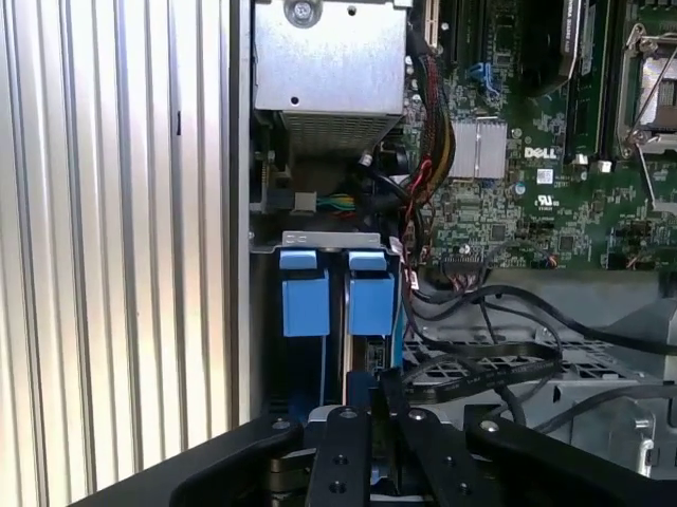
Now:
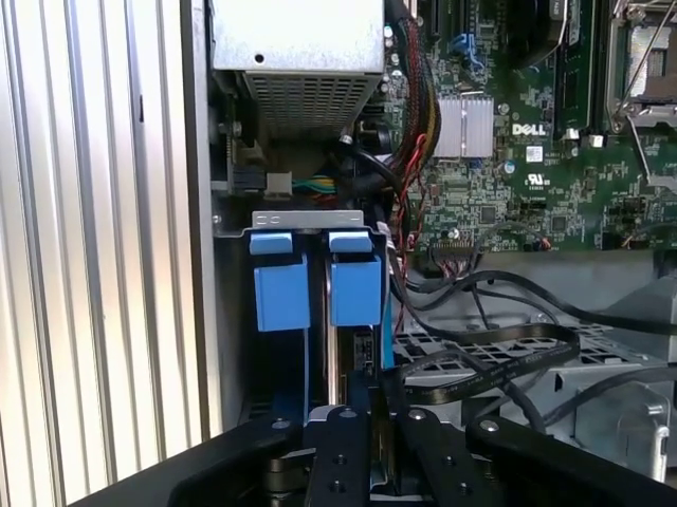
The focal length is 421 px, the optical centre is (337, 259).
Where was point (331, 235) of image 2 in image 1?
[351, 254]
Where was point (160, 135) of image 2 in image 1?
[195, 149]
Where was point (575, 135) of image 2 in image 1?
[585, 161]
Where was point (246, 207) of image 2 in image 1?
[274, 222]
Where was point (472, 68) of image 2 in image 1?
[487, 94]
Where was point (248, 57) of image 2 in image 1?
[285, 99]
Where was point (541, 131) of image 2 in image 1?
[552, 155]
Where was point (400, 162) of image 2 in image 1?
[416, 184]
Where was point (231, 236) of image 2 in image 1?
[263, 252]
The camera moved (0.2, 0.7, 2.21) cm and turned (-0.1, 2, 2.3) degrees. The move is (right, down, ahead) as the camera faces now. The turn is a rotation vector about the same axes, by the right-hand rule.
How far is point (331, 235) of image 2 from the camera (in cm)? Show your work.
Match in image 1: (351, 254)
Lens distortion: small
Corrected for the turn = (351, 254) rotated by (0.1, -2, -2.3) degrees = (336, 253)
Shift in y = 253 - 235 = 18 px
Pixels from centre = 253 - 259 = -6 px
Depth = (focal length × move down - pixels from centre × move ahead) / shift = (421 × 0.7 - (-6) × 2.21) / 18 = (294.7 - (-13.26)) / 18 = 307.96 / 18 = 17.1 cm
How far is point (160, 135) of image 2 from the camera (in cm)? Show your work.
Match in image 1: (195, 149)
Lens distortion: small
Corrected for the turn = (195, 149) rotated by (0.1, -2, -2.3) degrees = (174, 153)
Shift in y = 153 - 135 = 18 px
Pixels from centre = 153 - 259 = -106 px
Depth = (focal length × move down - pixels from centre × move ahead) / shift = (421 × 0.7 - (-106) × 2.21) / 18 = (294.7 - (-234.26)) / 18 = 528.96 / 18 = 29.4 cm
